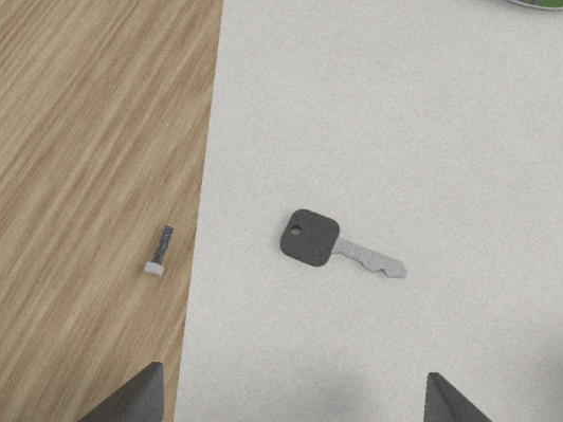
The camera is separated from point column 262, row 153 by 18 centimetres.
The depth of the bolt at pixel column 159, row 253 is 16 centimetres.
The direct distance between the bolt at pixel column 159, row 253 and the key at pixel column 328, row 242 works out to 6 centimetres.
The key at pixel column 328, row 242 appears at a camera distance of 16 centimetres.
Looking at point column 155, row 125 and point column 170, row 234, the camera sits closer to point column 170, row 234.
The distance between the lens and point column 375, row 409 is 14 centimetres.
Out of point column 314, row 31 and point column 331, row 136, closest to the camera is point column 331, row 136.
